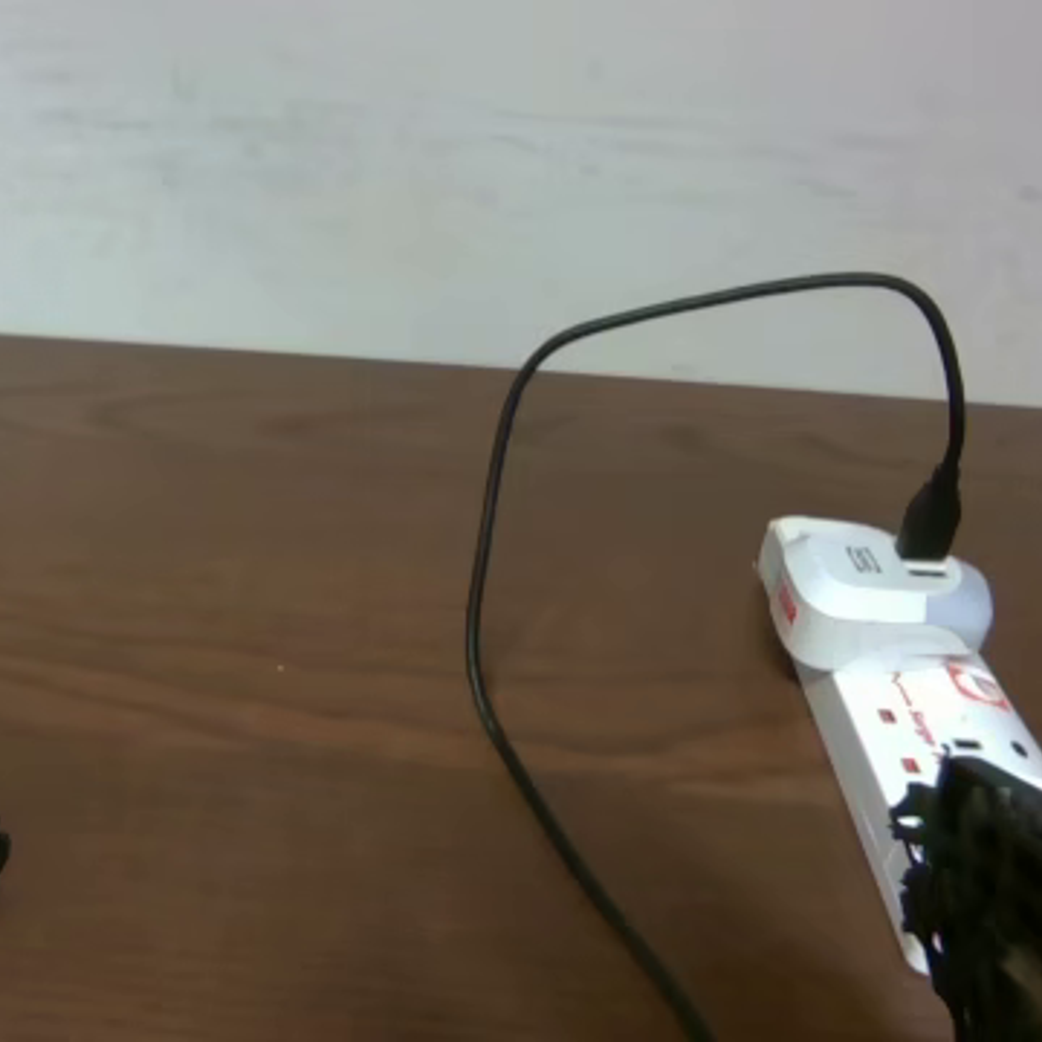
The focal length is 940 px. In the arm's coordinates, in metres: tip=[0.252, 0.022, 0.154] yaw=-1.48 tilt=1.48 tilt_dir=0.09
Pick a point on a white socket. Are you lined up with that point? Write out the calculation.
White socket: pixel (939, 736)
Spot straight below the gripper: below the picture
Offset right in the picture ≈ 0.161 m
Offset up in the picture ≈ 0.156 m
Picture right, in the arm's axes = (cos(yaw), sin(yaw)) = (cos(-1.48), sin(-1.48)) = (0.091, -0.996)
Picture up, in the arm's axes = (-sin(yaw), cos(yaw)) = (0.996, 0.091)
Move = offset right · picture right + offset up · picture up = 0.161 · (0.091, -0.996) + 0.156 · (0.996, 0.091) = (0.170, -0.146) m
New position = tip + move = (0.252, 0.022) + (0.170, -0.146) = (0.422, -0.124) m
Length of the move = √(0.170² + (-0.146)²) = 0.224 m
Lined up (within 0.02 m)? 0.224 ≥ 0.02, so no
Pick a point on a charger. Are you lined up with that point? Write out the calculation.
Charger: pixel (930, 519)
Spot straight below the gripper: below the picture
Offset right in the picture ≈ 0.181 m
Offset up in the picture ≈ 0.228 m
Picture right, in the arm's axes = (cos(yaw), sin(yaw)) = (cos(-1.48), sin(-1.48)) = (0.091, -0.996)
Picture up, in the arm's axes = (-sin(yaw), cos(yaw)) = (0.996, 0.091)
Move = offset right · picture right + offset up · picture up = 0.181 · (0.091, -0.996) + 0.228 · (0.996, 0.091) = (0.244, -0.160) m
New position = tip + move = (0.252, 0.022) + (0.244, -0.160) = (0.496, -0.138) m
Length of the move = √(0.244² + (-0.160)²) = 0.292 m
Lined up (within 0.02 m)? 0.292 ≥ 0.02, so no
